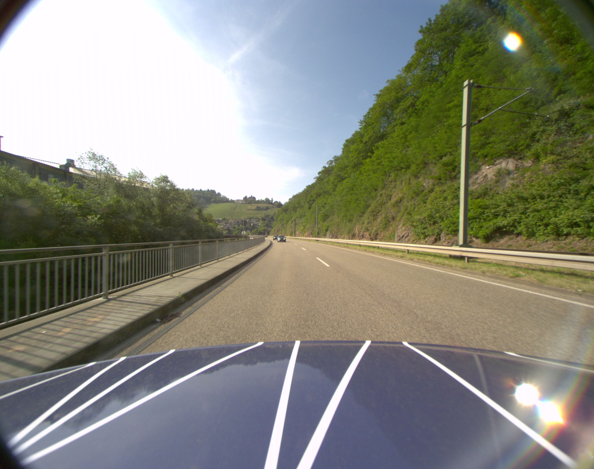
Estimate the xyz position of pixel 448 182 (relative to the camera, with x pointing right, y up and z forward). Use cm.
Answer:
(1559, 561, 2159)

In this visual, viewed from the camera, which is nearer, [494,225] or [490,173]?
[494,225]

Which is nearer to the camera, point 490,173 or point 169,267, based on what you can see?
point 169,267

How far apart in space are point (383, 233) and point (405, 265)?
853 inches

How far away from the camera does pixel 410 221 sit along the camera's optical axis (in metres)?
24.8

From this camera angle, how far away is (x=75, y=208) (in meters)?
23.8

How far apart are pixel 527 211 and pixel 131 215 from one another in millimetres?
40430

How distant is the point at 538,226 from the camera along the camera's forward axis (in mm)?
11849

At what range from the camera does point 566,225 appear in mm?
10629

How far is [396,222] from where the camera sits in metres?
28.7

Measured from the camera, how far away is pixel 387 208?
3155 centimetres

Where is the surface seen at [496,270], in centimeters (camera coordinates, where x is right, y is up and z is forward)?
(635, -107, 668)

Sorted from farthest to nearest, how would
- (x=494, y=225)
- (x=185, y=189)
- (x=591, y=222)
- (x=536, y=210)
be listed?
1. (x=185, y=189)
2. (x=494, y=225)
3. (x=536, y=210)
4. (x=591, y=222)

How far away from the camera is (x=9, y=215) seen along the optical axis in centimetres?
1592

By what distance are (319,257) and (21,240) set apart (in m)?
23.5

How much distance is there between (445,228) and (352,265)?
12832 millimetres

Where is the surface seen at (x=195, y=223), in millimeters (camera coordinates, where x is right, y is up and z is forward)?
(-19141, 2463, 38826)

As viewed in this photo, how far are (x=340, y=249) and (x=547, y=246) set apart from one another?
14747mm

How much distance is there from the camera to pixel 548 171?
1292 centimetres

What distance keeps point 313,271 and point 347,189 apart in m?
43.4

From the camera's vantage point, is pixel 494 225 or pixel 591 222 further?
pixel 494 225

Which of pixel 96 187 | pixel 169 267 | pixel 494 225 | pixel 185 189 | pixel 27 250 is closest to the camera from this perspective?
pixel 169 267

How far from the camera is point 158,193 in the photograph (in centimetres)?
3325
